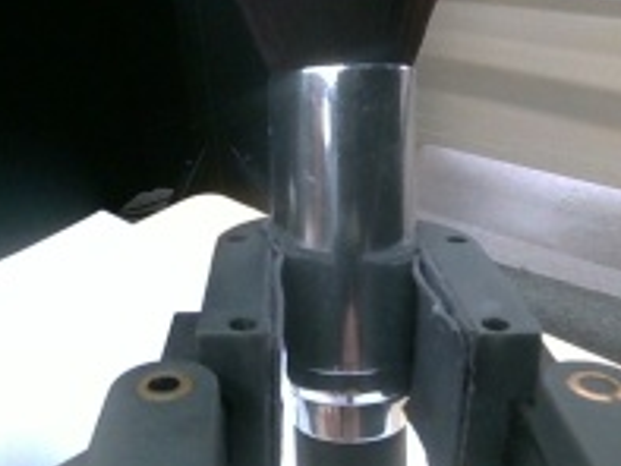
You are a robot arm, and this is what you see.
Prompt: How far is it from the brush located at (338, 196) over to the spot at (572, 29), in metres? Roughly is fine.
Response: 1.35

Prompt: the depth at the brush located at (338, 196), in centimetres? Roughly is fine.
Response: 9

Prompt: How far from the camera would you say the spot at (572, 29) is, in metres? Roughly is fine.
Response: 1.29

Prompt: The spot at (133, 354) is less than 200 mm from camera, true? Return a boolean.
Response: False

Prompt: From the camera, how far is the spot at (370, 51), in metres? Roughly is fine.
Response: 0.09

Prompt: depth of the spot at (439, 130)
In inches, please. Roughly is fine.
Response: 63

